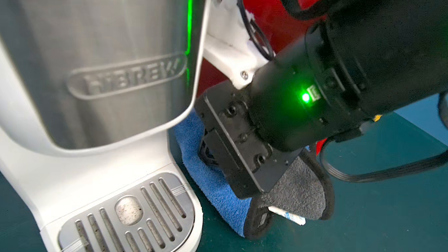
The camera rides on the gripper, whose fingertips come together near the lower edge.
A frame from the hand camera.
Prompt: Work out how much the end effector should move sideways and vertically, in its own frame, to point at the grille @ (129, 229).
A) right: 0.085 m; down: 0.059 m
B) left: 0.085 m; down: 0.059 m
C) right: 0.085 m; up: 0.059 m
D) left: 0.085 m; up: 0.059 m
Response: B

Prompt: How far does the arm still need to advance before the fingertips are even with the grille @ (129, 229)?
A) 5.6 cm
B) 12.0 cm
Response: A

